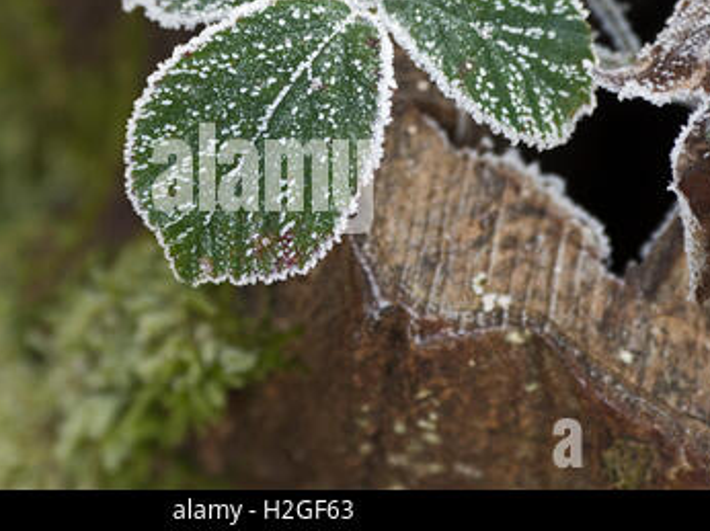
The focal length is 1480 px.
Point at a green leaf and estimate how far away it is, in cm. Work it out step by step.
Location: (263, 111)
Edge pixels: (175, 271), (347, 1)
Span in pixels = sqrt((347 - 175)**2 + (271 - 1)**2) = 320 px
Physical span ~ 5.8 cm
Distance = focal length * physical span / span in pixels = 1480 * 5.8 / 320 = 26.8 cm
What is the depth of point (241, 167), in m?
0.27
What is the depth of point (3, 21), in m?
0.48
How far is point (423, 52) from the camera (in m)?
0.27
